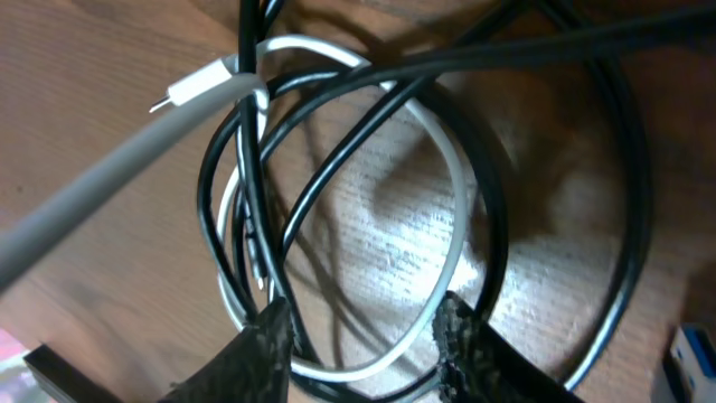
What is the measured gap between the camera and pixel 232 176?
125 mm

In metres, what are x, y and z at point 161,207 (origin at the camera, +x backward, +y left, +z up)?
(-0.169, 0.090, -0.004)

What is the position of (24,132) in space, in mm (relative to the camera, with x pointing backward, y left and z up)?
(-202, 186, 38)

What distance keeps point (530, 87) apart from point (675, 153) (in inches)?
1.21

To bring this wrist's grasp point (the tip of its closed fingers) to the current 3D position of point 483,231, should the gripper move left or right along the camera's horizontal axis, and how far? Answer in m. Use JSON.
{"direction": "right", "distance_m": 0.035}

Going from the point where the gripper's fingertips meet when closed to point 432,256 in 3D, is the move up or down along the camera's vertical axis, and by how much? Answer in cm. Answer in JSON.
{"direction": "up", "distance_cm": 1.8}

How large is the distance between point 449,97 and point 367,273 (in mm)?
65

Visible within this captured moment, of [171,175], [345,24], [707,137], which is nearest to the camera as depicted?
[707,137]

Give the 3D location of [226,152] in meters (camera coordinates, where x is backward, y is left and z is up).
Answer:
(-0.132, 0.047, 0.017)

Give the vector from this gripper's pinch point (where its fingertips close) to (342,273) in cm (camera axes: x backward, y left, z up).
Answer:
(-3.6, 0.4, 0.8)

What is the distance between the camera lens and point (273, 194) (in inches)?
5.12

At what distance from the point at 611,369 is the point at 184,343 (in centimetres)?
22.3

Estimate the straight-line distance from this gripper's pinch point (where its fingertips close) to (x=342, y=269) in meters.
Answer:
0.037

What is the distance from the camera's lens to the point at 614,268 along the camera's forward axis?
0.087 m

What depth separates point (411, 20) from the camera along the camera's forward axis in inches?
3.31

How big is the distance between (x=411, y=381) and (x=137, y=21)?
0.541 ft

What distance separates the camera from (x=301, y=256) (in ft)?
0.451

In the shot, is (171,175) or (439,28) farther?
(171,175)

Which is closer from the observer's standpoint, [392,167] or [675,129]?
[675,129]

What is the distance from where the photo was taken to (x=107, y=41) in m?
0.136

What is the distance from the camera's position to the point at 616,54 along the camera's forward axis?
2.73 inches

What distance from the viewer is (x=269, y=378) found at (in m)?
0.067

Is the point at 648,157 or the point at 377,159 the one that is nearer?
the point at 648,157

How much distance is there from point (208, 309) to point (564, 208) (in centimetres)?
17.3

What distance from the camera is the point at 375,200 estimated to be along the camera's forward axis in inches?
4.36

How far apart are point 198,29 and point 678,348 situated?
0.157 m

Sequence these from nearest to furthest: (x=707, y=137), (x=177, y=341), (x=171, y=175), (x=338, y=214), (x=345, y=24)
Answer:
(x=707, y=137), (x=345, y=24), (x=338, y=214), (x=171, y=175), (x=177, y=341)
